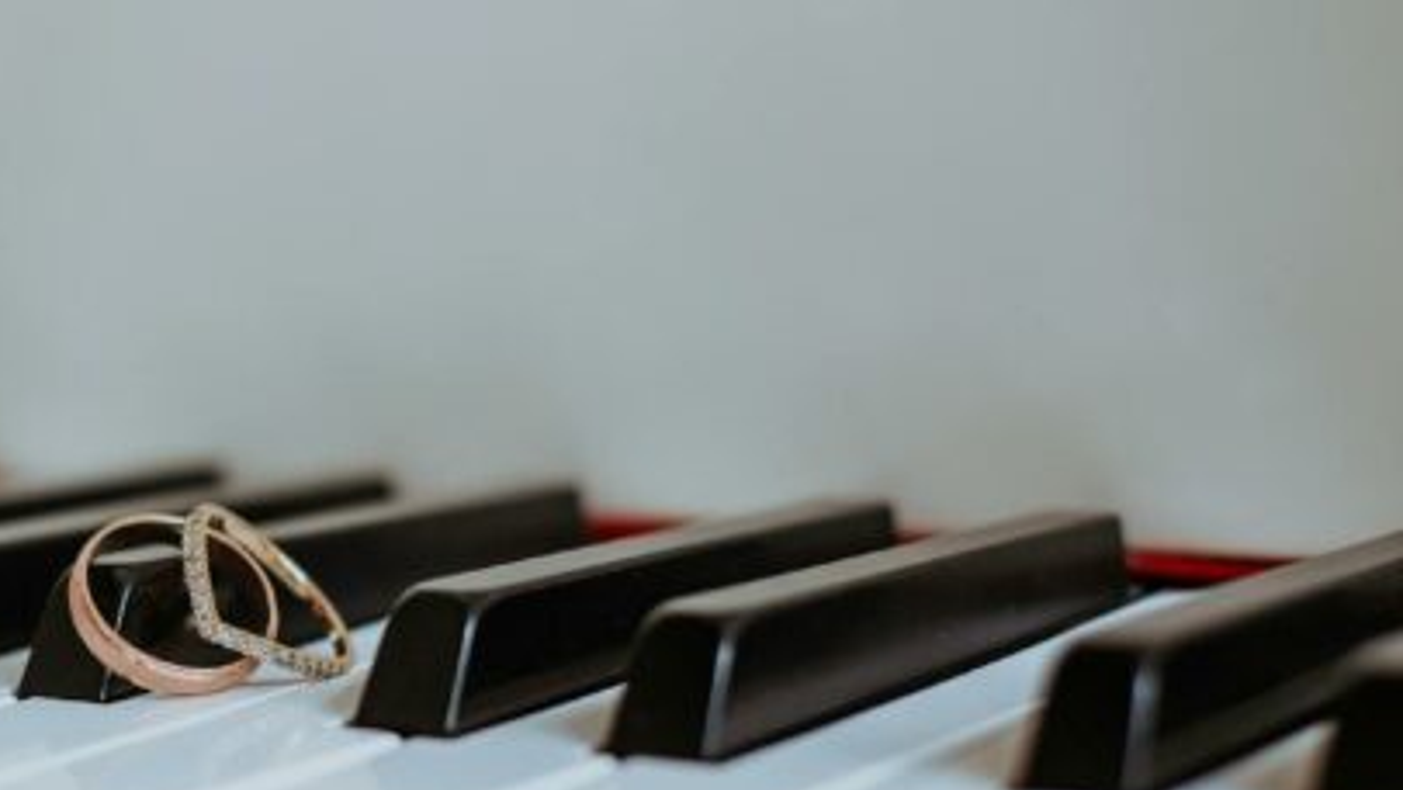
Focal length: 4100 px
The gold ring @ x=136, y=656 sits 430 millimetres from the camera.
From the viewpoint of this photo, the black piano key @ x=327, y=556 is 470 millimetres away.
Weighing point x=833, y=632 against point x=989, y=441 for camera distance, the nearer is point x=833, y=632.
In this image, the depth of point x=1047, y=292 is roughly 472 millimetres.
